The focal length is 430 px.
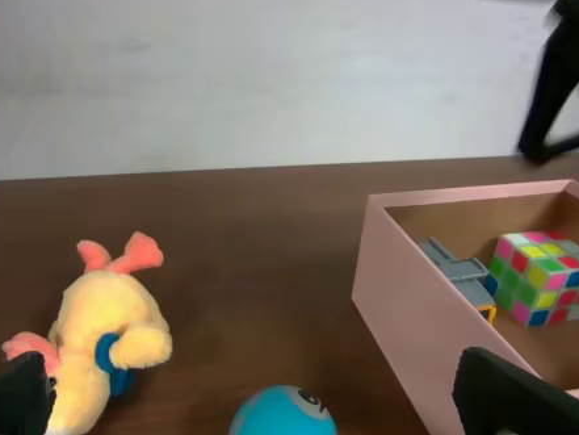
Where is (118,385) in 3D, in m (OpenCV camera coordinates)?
(-0.110, 0.108, 0.264)

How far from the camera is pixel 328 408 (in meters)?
0.29

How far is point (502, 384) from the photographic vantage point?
8.1 centimetres

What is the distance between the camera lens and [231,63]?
560mm

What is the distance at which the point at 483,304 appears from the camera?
290 millimetres

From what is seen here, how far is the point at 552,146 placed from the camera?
0.26 metres

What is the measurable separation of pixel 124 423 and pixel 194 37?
45.2 cm

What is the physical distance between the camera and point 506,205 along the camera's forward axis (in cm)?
37.1

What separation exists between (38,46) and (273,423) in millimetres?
519

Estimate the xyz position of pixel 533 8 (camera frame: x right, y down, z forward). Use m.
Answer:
(0.339, -0.291, 0.618)

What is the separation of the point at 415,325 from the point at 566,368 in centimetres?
14.0

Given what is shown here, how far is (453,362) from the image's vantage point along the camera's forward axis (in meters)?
0.25

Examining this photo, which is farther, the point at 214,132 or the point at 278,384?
the point at 214,132

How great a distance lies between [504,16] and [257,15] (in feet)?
1.14

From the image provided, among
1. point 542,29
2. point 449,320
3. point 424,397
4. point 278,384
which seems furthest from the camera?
point 542,29

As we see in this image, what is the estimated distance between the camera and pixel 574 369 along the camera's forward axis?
33.0cm

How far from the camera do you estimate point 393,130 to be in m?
0.66

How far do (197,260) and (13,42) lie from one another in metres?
0.36

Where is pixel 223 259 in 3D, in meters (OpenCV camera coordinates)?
(-0.067, 0.042, 0.427)

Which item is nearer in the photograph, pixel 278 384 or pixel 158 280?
pixel 278 384

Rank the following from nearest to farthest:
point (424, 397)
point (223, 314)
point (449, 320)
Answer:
point (449, 320)
point (424, 397)
point (223, 314)

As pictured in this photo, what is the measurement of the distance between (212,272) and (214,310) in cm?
5.4
